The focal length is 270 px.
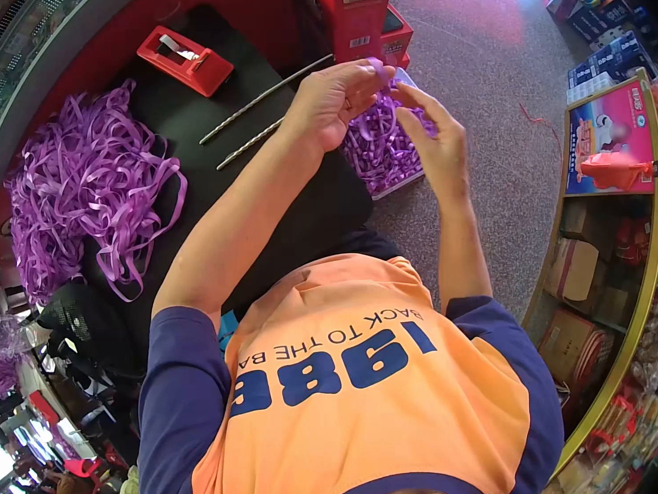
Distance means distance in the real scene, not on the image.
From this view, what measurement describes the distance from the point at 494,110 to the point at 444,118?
1.222 m

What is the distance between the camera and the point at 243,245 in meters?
0.259

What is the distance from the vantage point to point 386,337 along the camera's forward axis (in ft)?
0.801

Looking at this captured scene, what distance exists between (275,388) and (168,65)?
1.387ft

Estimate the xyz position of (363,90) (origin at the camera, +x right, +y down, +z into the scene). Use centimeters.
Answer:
(4.3, -17.7, 27.4)

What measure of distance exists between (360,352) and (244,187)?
0.616 ft

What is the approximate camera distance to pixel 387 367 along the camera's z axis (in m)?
0.217

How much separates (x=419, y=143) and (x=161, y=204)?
1.266ft

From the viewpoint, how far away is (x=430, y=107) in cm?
25.2

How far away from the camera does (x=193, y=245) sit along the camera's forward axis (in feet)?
0.798

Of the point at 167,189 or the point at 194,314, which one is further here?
the point at 167,189

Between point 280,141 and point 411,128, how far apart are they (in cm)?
13.6

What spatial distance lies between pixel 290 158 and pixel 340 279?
0.221m

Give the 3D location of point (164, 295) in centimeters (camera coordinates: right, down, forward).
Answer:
(-17.2, 5.1, 24.7)

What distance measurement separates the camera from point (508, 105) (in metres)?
1.071

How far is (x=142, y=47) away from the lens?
259 millimetres

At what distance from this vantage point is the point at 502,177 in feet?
3.590

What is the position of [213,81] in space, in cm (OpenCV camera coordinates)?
(-15.2, -22.9, 30.0)

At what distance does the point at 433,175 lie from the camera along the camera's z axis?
10.92 inches
